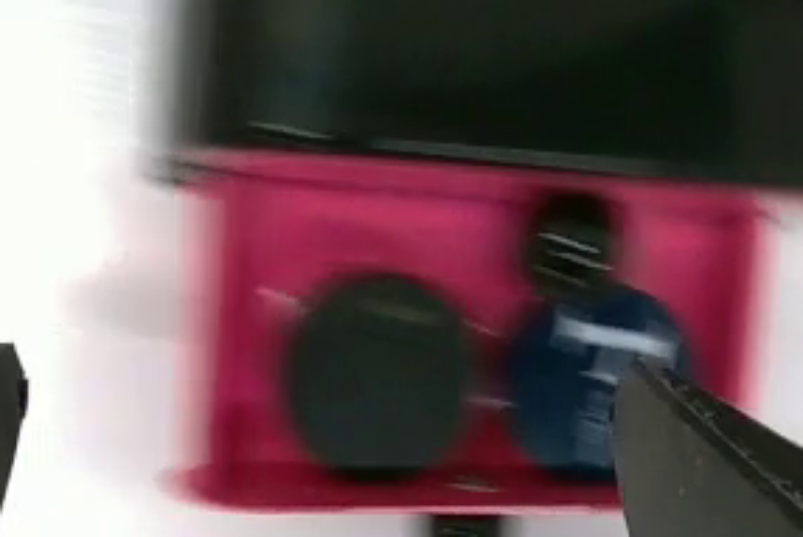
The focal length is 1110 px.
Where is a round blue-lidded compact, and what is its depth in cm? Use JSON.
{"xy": [568, 358], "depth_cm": 33.6}
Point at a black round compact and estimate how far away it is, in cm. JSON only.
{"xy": [383, 369], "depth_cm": 32.0}
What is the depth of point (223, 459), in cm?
31.2
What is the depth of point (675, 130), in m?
0.246
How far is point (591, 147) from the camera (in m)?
0.243
